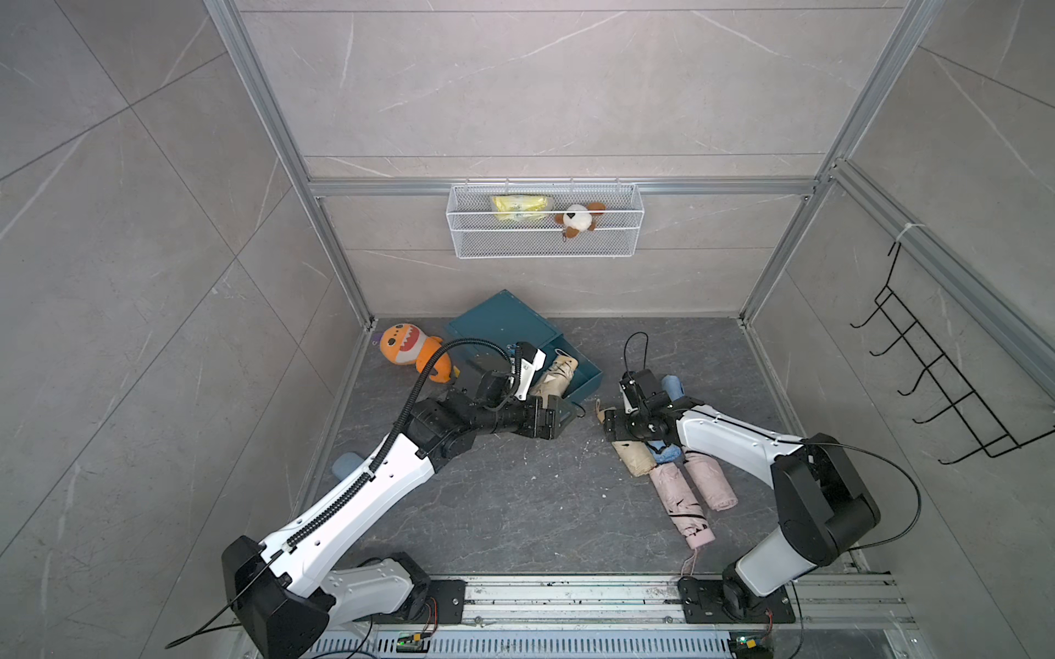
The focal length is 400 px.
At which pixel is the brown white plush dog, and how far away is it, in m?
(577, 218), 0.870 m
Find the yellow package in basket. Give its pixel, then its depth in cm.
(506, 206), 85.4 cm
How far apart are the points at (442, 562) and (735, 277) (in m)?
1.060
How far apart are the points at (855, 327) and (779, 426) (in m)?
0.296
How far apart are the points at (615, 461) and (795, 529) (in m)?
0.473
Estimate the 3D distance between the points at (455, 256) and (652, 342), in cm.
61.5
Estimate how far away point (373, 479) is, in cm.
45.3
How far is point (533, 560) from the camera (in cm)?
80.0
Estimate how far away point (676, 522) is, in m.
0.824
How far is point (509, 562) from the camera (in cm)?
80.0
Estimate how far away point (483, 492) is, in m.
0.892
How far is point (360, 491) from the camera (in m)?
0.443
